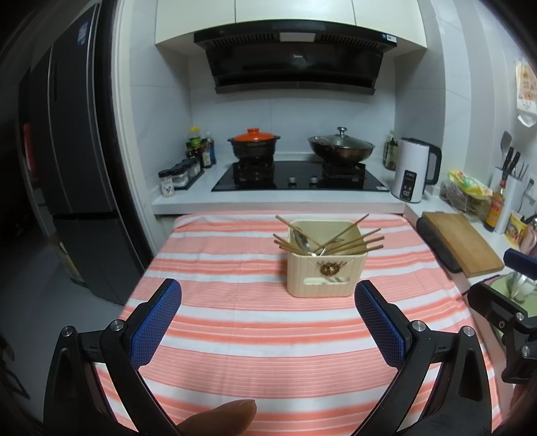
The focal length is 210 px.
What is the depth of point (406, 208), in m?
0.681
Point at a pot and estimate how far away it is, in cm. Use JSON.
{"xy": [256, 144], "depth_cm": 87.6}
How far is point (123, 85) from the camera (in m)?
0.487
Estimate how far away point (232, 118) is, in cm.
113.0
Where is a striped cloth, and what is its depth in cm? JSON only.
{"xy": [314, 370], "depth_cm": 29.1}
